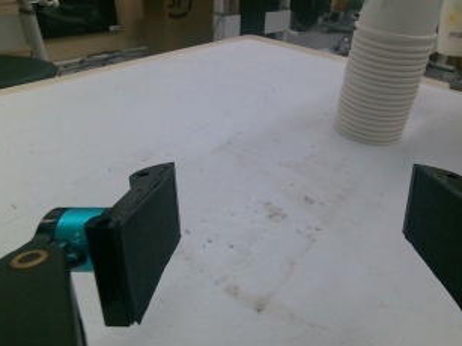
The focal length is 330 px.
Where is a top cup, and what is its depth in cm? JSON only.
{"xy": [398, 17], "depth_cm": 26.4}
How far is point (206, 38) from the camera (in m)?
2.598
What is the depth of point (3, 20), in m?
1.533
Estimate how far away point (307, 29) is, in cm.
361.9
